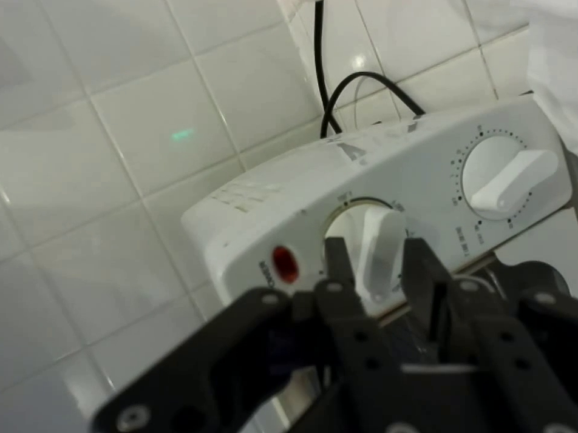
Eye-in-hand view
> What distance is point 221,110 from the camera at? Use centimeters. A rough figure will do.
~49 cm
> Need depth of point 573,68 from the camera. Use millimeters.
~200 mm
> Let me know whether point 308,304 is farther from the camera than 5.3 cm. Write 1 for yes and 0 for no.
1
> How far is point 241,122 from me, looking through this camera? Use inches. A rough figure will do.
~20 in
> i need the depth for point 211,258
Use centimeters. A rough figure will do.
~20 cm
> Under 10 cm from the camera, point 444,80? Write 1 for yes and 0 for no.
0
